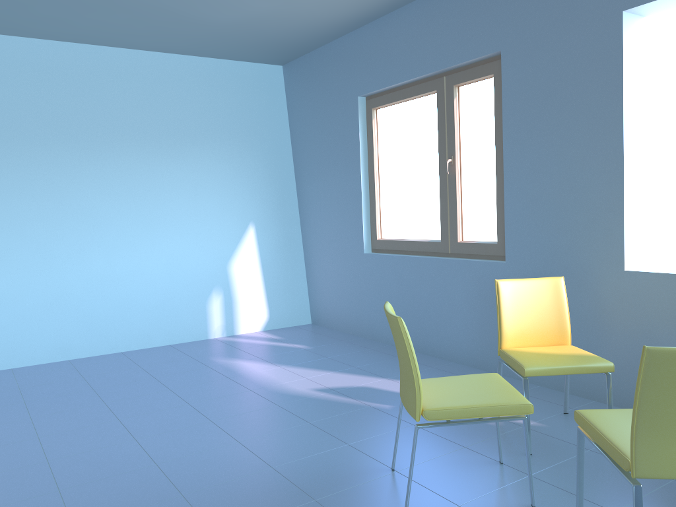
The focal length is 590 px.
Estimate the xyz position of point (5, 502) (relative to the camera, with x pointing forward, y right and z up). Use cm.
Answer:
(227, -129, -96)

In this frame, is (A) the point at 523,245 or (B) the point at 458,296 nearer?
(A) the point at 523,245

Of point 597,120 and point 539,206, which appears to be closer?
point 597,120

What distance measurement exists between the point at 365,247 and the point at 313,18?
1805 mm

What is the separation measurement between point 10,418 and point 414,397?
2431mm

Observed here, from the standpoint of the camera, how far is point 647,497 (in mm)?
2100

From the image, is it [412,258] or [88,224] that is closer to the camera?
[412,258]

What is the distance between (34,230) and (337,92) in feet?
8.61

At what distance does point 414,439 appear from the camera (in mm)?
2036

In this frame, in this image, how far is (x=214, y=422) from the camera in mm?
3043

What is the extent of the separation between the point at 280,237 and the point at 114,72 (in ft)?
6.54

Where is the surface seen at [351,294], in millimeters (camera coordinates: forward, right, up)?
(5002, 116, -353)

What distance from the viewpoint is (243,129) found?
5424mm

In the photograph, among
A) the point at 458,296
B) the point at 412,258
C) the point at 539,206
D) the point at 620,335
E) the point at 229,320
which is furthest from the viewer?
the point at 229,320

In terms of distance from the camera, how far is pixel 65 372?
165 inches

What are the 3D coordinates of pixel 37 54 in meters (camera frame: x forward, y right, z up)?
(4.54, -2.33, 1.54)

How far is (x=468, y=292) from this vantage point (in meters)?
3.85

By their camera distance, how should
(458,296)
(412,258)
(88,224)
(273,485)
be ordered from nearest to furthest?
1. (273,485)
2. (458,296)
3. (412,258)
4. (88,224)

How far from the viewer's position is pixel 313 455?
2.59 m

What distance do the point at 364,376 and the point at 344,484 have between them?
4.84 ft

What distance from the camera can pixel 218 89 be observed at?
17.5 feet

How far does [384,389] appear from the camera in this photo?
349 centimetres

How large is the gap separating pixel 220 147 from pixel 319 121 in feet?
3.01
